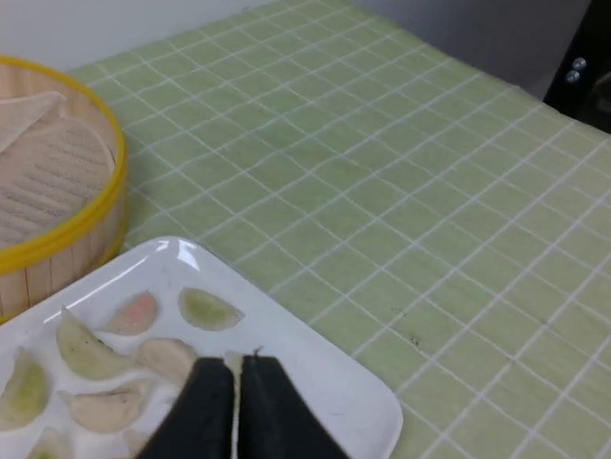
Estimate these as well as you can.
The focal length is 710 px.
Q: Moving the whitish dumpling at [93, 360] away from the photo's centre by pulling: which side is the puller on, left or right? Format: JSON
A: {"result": "left"}
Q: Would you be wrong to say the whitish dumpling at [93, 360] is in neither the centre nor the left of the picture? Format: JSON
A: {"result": "yes"}
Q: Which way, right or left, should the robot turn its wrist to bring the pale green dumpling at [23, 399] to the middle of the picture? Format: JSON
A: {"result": "left"}
